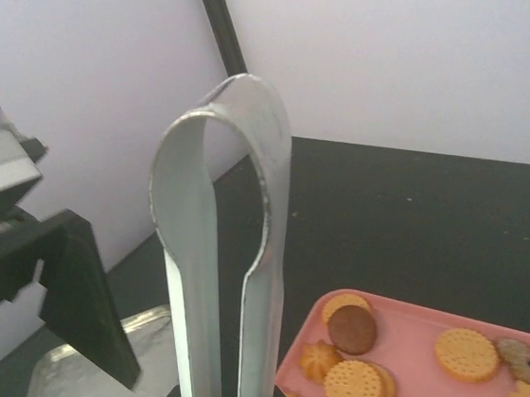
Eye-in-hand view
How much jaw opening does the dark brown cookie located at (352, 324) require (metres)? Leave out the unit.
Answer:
0.042
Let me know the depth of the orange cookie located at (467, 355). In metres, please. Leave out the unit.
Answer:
0.336
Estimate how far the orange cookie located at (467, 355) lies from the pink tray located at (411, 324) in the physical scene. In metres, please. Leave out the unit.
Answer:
0.056
